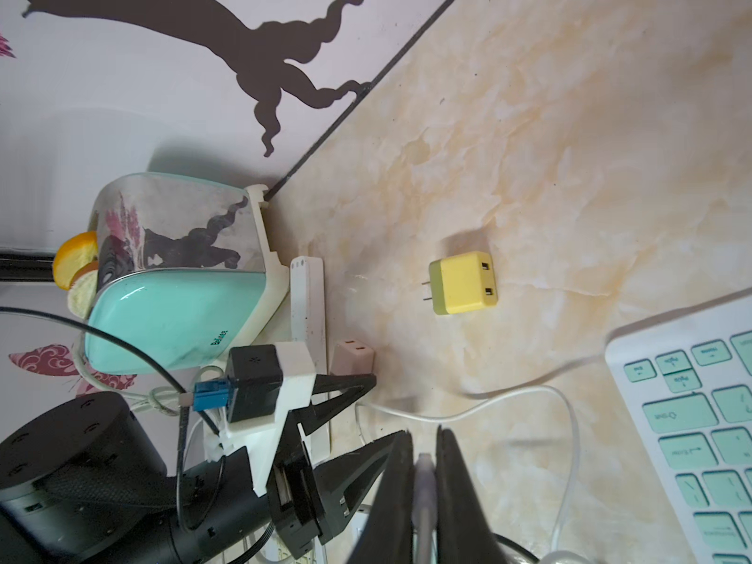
Camera distance of the pink adapter (centimetres)?
Approximately 33.0 centimeters.
Robot, how far are your fingertips from the white power strip (centimetres)?
31.8 centimeters in a straight line.
Range to the yellow charger (centimetres)?
Estimated at 24.3 centimeters.
